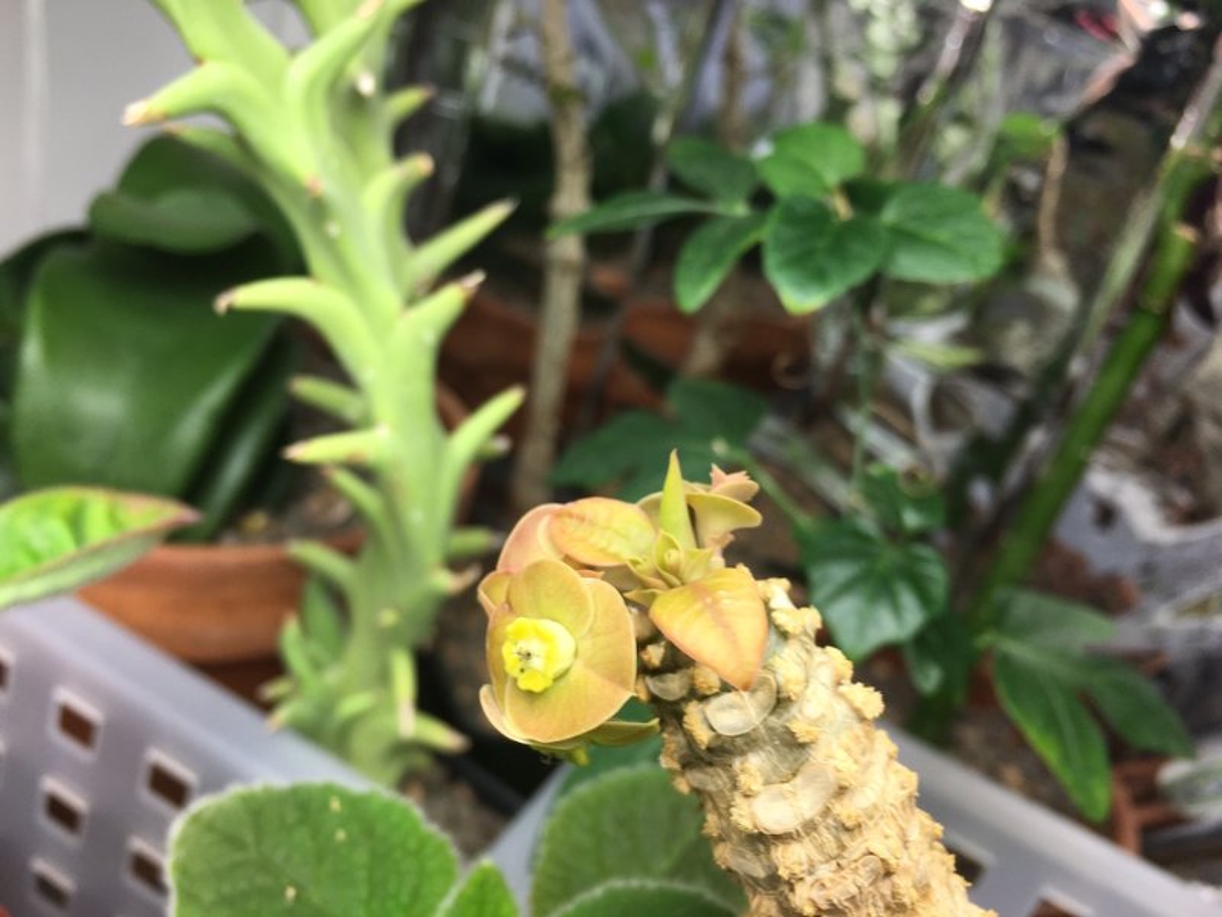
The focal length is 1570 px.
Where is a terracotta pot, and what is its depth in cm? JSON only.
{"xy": [223, 595], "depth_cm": 38.8}
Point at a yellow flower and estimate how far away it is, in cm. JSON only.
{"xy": [555, 654], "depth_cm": 20.1}
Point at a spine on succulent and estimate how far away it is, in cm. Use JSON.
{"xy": [313, 312], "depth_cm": 30.6}
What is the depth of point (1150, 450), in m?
0.42
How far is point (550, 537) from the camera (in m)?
0.21
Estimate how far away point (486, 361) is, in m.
0.52
